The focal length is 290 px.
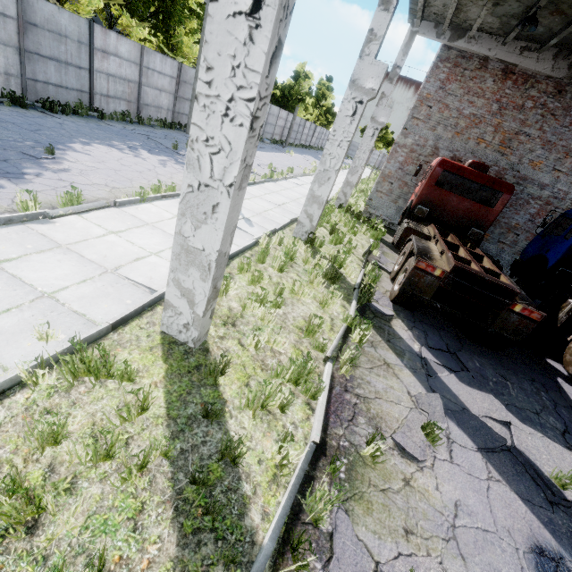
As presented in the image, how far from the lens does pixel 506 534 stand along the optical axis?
10.6ft

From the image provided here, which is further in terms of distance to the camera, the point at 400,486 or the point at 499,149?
the point at 499,149

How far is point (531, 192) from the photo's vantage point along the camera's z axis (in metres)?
12.9

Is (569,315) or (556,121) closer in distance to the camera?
(569,315)

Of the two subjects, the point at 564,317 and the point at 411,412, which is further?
the point at 564,317

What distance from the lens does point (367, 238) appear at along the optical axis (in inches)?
477

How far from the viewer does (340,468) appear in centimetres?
316

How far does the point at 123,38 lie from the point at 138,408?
62.7 ft

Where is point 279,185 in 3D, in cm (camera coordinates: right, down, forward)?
(-36, -533, 1516)

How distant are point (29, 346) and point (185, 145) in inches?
607

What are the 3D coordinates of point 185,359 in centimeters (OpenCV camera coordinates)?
(-133, 98, 379)

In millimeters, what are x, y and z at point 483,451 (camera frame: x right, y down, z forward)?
(2875, 2418, 4172)

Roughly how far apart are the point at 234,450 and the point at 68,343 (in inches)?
87.8

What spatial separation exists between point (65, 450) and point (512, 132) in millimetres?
17329

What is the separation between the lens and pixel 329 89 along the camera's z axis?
173 ft

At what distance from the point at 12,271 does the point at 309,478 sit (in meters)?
4.84

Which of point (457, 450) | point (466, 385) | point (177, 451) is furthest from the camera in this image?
point (466, 385)

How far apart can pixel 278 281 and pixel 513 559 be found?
522 centimetres

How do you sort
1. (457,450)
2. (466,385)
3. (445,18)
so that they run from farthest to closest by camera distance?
(445,18)
(466,385)
(457,450)

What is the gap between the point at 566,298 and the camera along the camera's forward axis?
27.2 feet

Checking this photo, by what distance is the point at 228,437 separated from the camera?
10.2 feet

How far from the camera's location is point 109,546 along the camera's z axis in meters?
2.14

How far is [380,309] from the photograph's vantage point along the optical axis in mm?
6691
